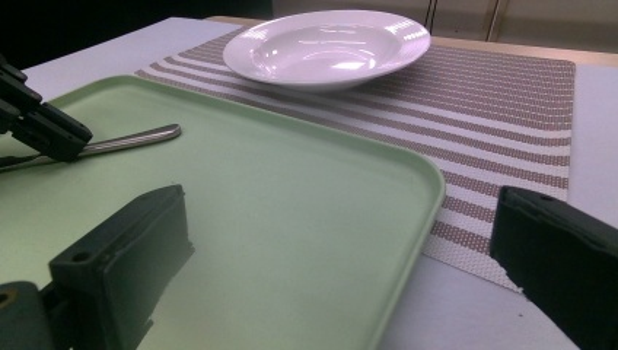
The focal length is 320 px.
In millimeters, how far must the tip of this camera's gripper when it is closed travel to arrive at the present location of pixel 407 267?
58

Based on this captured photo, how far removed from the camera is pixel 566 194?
0.599 feet

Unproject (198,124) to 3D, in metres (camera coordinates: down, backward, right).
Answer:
(-0.044, -0.273, -0.094)

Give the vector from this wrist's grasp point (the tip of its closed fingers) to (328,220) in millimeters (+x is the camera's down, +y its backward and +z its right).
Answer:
(18, -69, 3)

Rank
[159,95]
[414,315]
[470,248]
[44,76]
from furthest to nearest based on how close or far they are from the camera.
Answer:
1. [44,76]
2. [159,95]
3. [470,248]
4. [414,315]

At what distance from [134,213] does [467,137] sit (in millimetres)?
228

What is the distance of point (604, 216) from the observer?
0.559 feet

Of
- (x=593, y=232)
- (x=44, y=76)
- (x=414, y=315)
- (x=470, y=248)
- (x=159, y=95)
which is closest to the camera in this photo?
(x=593, y=232)

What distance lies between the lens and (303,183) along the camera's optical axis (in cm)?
20.6

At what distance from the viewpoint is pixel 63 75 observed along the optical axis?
0.40m

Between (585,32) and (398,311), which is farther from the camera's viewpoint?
(585,32)

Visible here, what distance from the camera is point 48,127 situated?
224mm

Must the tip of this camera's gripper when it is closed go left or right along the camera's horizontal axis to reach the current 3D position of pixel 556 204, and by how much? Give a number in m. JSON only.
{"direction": "right", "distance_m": 0.054}

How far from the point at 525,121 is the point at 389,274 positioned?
180 mm

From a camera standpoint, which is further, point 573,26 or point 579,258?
point 573,26

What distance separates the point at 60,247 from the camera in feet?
0.60

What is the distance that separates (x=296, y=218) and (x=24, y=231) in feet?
0.56

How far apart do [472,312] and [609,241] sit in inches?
3.41

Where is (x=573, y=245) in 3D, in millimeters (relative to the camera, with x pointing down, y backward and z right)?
(16, -70, 59)

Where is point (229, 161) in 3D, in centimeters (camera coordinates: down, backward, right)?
(-1.1, -23.1, -5.7)

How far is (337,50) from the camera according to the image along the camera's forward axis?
0.37 m

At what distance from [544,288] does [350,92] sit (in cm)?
24.4

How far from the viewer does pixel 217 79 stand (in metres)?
0.35

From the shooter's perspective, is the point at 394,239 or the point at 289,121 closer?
the point at 394,239

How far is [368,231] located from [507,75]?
0.24 meters

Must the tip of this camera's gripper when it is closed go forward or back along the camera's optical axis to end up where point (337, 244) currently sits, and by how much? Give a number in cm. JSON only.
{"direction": "forward", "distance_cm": 5.6}

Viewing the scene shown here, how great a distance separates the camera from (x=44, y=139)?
0.23 m
